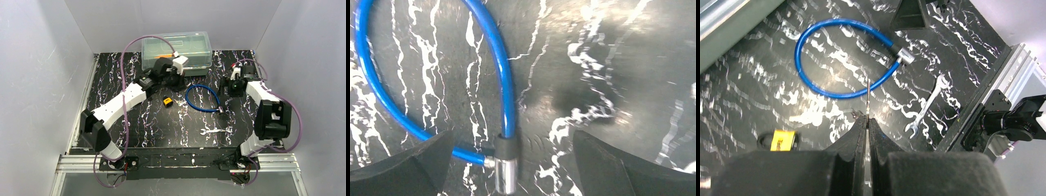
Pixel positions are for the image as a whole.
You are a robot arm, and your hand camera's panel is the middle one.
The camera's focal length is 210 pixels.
Depth estimate for the barrel @ (507,169), please. I need it in inches. A rough figure will do. Number only.
Answer:
8
I'd like the distance from the camera to the surface at (408,102). I need it in inches. A rough figure will do. Number only.
Answer:
10
So how far away from us is the surface at (393,136) in this picture, in inches? A rough figure will do. Number only.
Answer:
11
what depth is the surface at (432,107) at
I need it in inches. A rough figure will do. Number only.
Answer:
10
Taking the surface at (537,21) as the reference, how far behind it is the surface at (392,34) in depth, in inches? A rough figure will do. Number only.
Answer:
2
I'd like to know which is nearer the camera: the surface at (587,86) or the surface at (430,73).
Answer:
surface at (587,86)
Now find how far the surface at (430,73) is from the barrel @ (507,169). I need it in inches. A rough figure will do. Number only.
Answer:
5
Let me check the distance from the surface at (537,21) to the surface at (587,86). I need it in inches. A rough figure will do. Number only.
Answer:
3
